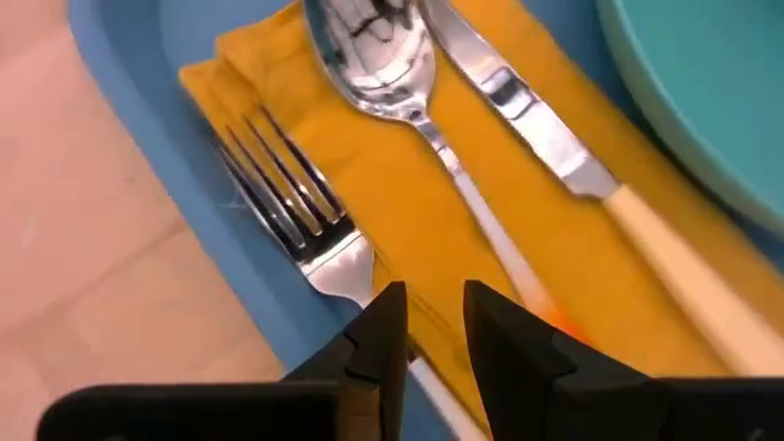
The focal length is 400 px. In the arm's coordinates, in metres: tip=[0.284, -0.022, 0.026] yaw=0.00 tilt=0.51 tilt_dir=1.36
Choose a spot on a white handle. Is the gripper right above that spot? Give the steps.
White handle: at (736, 330)
Spot straight below the gripper: (417, 292)
Error right in the picture ≈ 0.109 m
Error up in the picture ≈ -0.013 m
Picture right, in the arm's axes = (cos(yaw), sin(yaw)) = (cos(0.00), sin(0.00)) = (1.000, 0.000)
Picture up, in the arm's axes = (-sin(yaw), cos(yaw)) = (0.000, 1.000)
Move = error right × picture right + error up × picture up = 0.109 × (1.000, 0.000) + (-0.013) × (0.000, 1.000) = (0.109, -0.013) m
Goal = tip + move = (0.284, -0.022) + (0.109, -0.013) = (0.393, -0.035) m
Distance to move = √(0.109² + (-0.013)²) = 0.110 m
Lined up (within 0.02 m)? 0.110 ≥ 0.02, so no
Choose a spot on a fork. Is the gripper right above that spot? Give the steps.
Fork: at (320, 238)
Spot straight below the gripper: (417, 292)
Error right in the picture ≈ -0.033 m
Error up in the picture ≈ 0.018 m
Picture right, in the arm's axes = (cos(yaw), sin(yaw)) = (cos(0.00), sin(0.00)) = (1.000, 0.000)
Picture up, in the arm's axes = (-sin(yaw), cos(yaw)) = (0.000, 1.000)
Move = error right × picture right + error up × picture up = -0.033 × (1.000, 0.000) + 0.018 × (0.000, 1.000) = (-0.033, 0.018) m
Goal = tip + move = (0.284, -0.022) + (-0.033, 0.018) = (0.251, -0.004) m
Distance to move = √((-0.033)² + 0.018²) = 0.038 m
Lined up (within 0.02 m)? 0.038 ≥ 0.02, so no
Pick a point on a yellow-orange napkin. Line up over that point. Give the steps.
Yellow-orange napkin: at (374, 158)
Spot straight below the gripper: (417, 292)
Error right in the picture ≈ -0.015 m
Error up in the picture ≈ 0.046 m
Picture right, in the arm's axes = (cos(yaw), sin(yaw)) = (cos(0.00), sin(0.00)) = (1.000, 0.000)
Picture up, in the arm's axes = (-sin(yaw), cos(yaw)) = (0.000, 1.000)
Move = error right × picture right + error up × picture up = -0.015 × (1.000, 0.000) + 0.046 × (0.000, 1.000) = (-0.015, 0.046) m
Goal = tip + move = (0.284, -0.022) + (-0.015, 0.046) = (0.269, 0.024) m
Distance to move = √((-0.015)² + 0.046²) = 0.048 m
Already lined up (within 0.02 m)? 0.048 ≥ 0.02, so no
